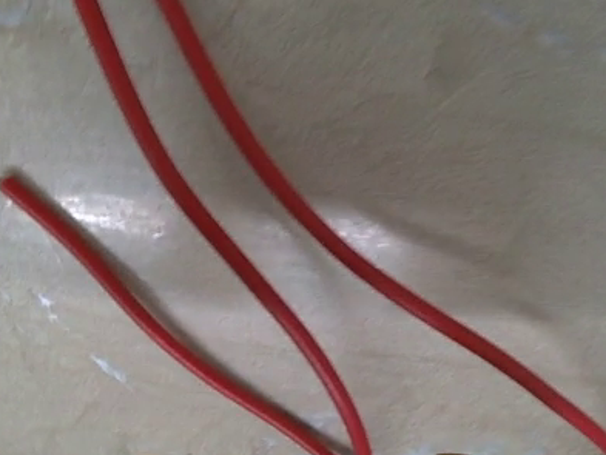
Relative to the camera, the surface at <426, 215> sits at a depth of 10.5 centimetres.
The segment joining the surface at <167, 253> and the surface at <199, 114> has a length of 2.7 centimetres.
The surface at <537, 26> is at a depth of 9.0 centimetres.
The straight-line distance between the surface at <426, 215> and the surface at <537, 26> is 3.3 centimetres.
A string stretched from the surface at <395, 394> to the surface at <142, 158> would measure 6.8 centimetres.
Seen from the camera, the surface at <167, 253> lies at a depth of 11.1 centimetres.
